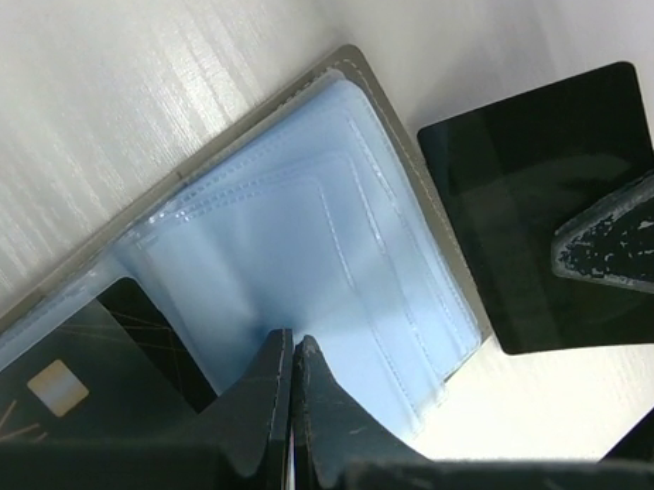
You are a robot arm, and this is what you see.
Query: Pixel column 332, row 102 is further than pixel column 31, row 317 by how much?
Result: The camera's distance to pixel column 332, row 102 is greater than its distance to pixel column 31, row 317 by 26 millimeters.
